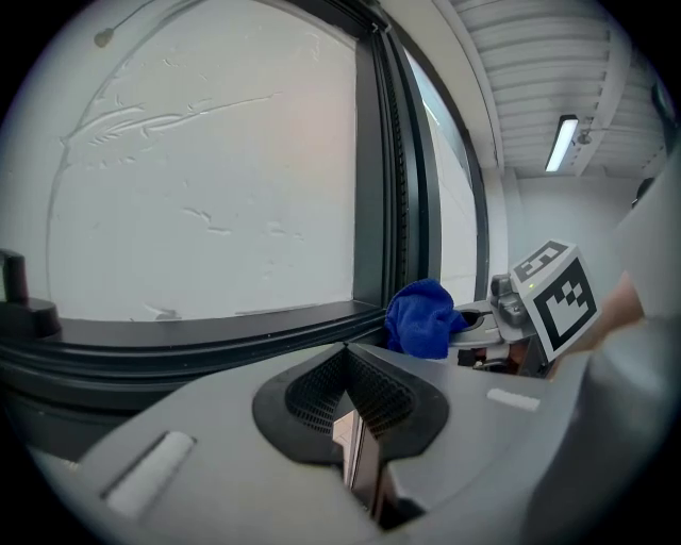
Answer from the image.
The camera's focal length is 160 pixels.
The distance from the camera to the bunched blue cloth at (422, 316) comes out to five inches.
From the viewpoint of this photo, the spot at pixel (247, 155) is five inches away.
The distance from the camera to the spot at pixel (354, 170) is nine inches.
